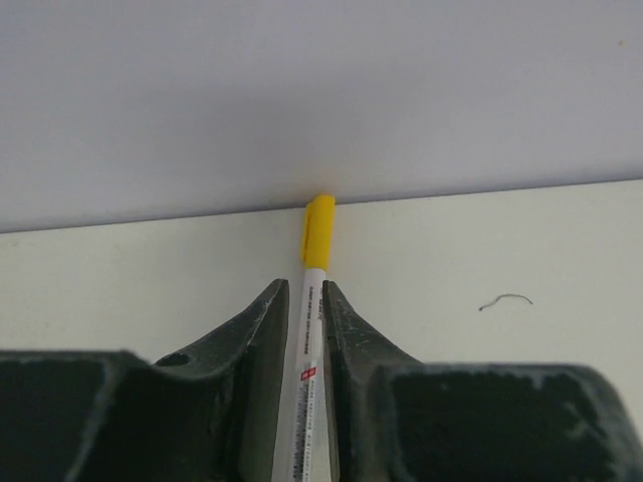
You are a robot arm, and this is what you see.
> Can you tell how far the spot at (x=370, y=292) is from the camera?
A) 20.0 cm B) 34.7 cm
A
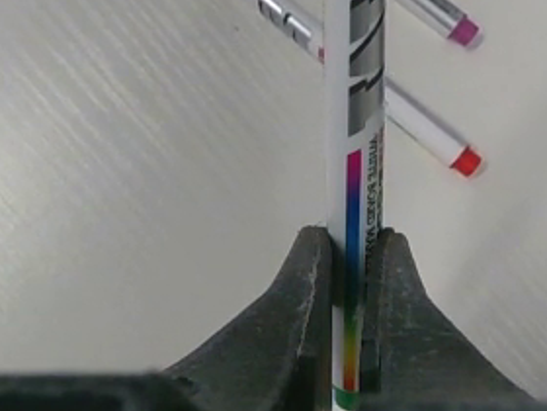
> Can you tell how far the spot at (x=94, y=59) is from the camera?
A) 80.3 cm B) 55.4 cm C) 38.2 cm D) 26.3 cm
D
